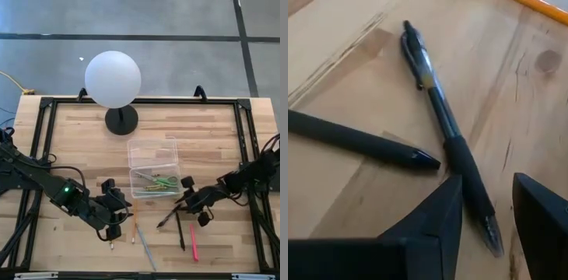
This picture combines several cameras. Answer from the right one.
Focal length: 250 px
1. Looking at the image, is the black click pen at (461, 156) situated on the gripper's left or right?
That's left.
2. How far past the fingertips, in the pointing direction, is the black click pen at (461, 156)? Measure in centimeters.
The black click pen at (461, 156): 1.3 centimeters.
